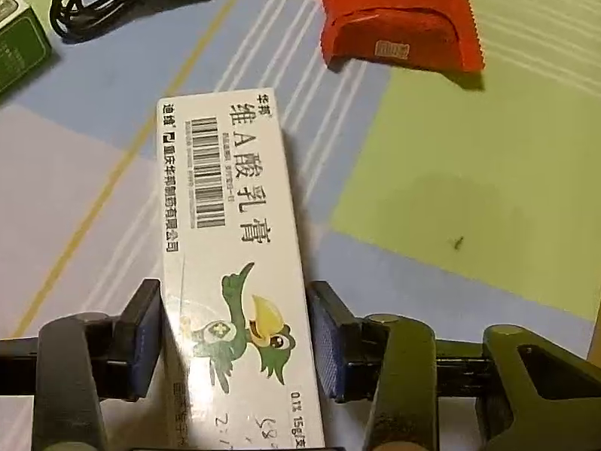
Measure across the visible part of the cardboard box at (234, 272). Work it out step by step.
Actual size ≈ 3.4 cm
Edges: (163, 279), (301, 266)
Size in pixels = √((301 − 163)² + (279 − 266)²) = 139 px
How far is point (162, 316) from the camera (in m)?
0.130
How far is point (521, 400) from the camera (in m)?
0.065
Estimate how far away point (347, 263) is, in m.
0.178
